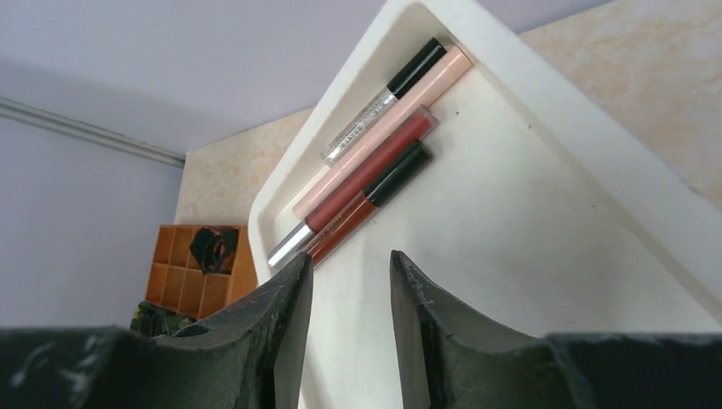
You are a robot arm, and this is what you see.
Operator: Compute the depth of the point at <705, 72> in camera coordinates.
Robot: 31.4 centimetres
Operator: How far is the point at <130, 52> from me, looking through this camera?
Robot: 54.8 centimetres
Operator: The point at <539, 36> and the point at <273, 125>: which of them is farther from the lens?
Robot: The point at <273, 125>
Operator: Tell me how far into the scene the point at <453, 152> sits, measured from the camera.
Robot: 17.8 centimetres
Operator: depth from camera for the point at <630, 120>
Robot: 34.2 centimetres
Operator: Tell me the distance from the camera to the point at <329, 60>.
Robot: 53.0 centimetres
